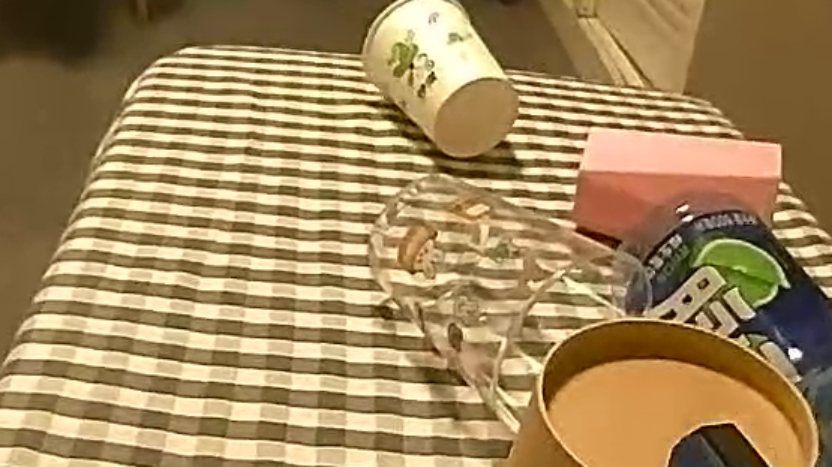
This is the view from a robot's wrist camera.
* **object length the white printed paper cup (centimeters):** 9.9
* **the white printed paper cup aperture needed (centimeters):** 5.9
